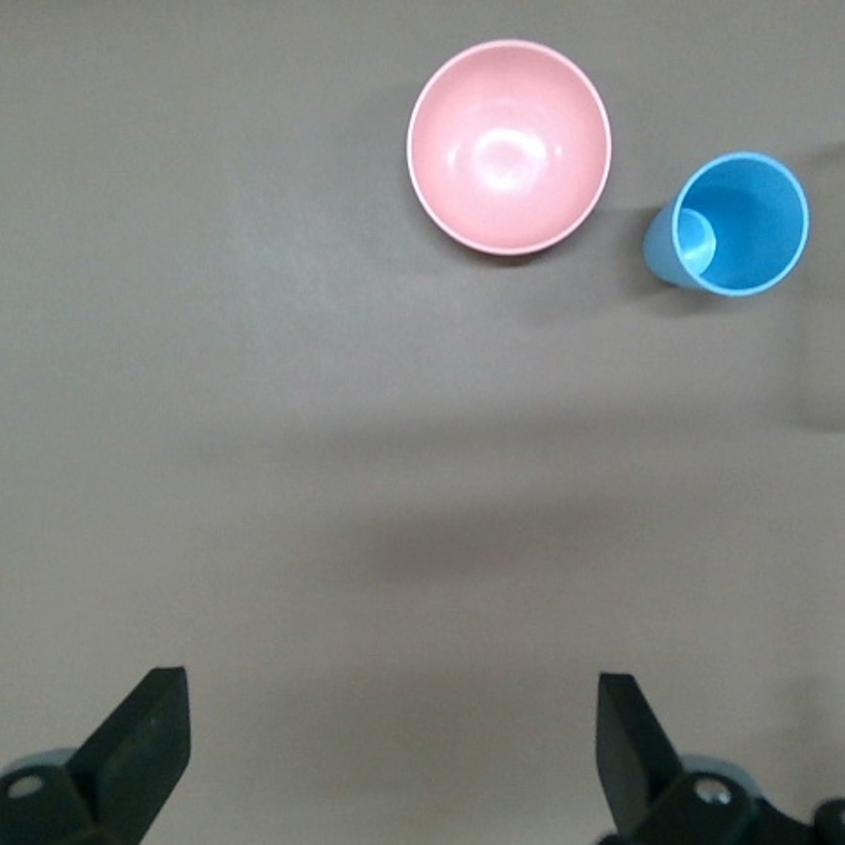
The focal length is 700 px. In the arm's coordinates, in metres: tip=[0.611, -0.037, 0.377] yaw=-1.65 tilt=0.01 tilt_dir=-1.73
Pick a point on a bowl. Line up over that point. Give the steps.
Bowl: at (509, 135)
Going straight down, the gripper lands at: (421, 454)
Offset right in the picture: about 0.066 m
Offset up in the picture: about 0.230 m
Picture right, in the arm's axes = (cos(yaw), sin(yaw)) = (cos(-1.65), sin(-1.65)) = (-0.079, -0.997)
Picture up, in the arm's axes = (-sin(yaw), cos(yaw)) = (0.997, -0.079)
Move = offset right * picture right + offset up * picture up = 0.066 * (-0.079, -0.997) + 0.230 * (0.997, -0.079) = (0.224, -0.084) m
New position = tip + move = (0.611, -0.037) + (0.224, -0.084) = (0.835, -0.121) m
Distance to move = sqrt(0.224^2 + (-0.084)^2) = 0.239 m
Lined up already (within 0.02 m)? 0.239 >= 0.02, so no
